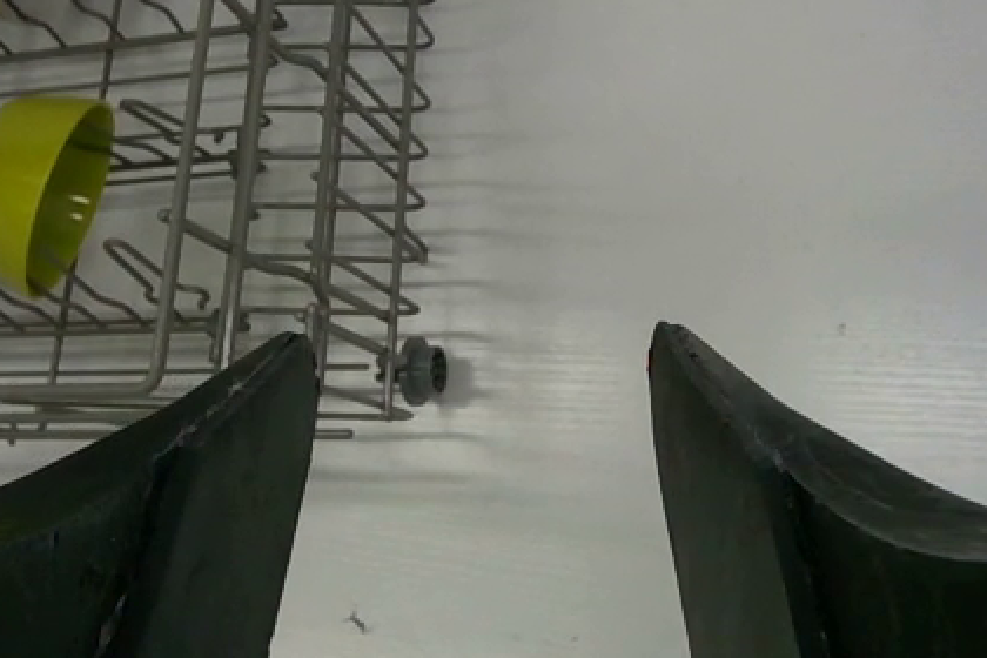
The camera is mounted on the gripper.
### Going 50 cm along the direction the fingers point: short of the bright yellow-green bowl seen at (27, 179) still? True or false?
false

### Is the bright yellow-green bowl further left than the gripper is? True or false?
true

